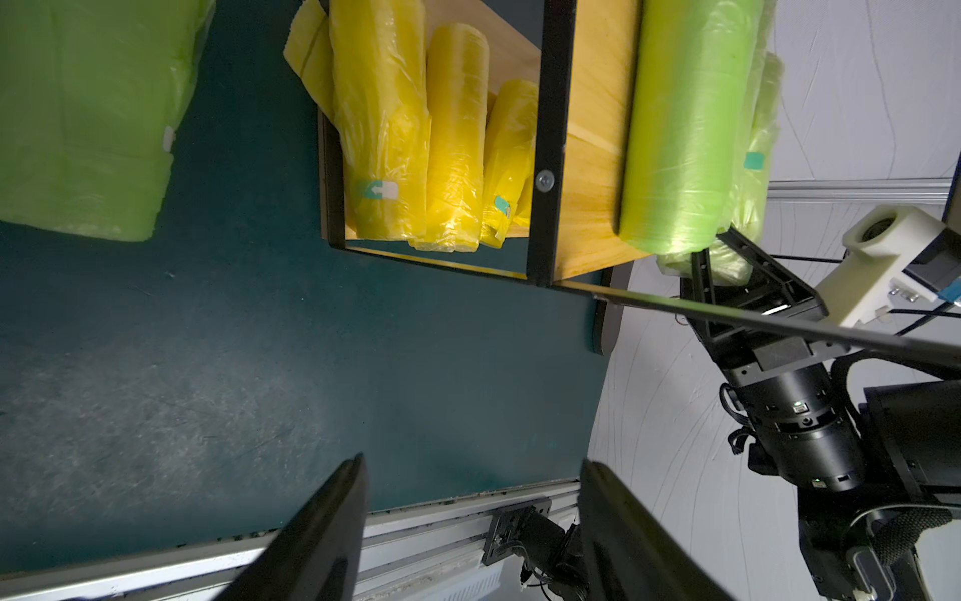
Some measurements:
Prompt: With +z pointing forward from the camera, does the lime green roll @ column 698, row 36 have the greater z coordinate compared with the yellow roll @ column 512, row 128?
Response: no

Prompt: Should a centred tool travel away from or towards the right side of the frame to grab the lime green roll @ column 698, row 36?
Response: towards

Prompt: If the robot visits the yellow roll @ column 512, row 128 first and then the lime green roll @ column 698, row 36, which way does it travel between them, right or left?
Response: right

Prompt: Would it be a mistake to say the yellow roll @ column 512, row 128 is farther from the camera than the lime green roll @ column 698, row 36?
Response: no

